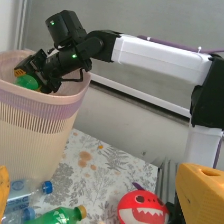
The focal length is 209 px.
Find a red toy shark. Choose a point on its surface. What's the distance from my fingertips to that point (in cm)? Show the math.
Where the fingertips would meet: at (92, 174), depth ≈ 9.3 cm
Red toy shark: at (142, 208), depth ≈ 48.4 cm
Forward = object depth − fingertip depth = 48.4 − 9.3 = 39.1 cm
Right of the fingertips ≈ 12.6 cm
Down from the fingertips ≈ 22.6 cm
Distance = √(forward² + right² + down²) = √(39.1² + 12.6² + 22.6²) = 46.9 cm
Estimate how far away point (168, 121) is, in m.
0.845
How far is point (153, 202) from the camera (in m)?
0.503
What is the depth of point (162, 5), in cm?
70.3
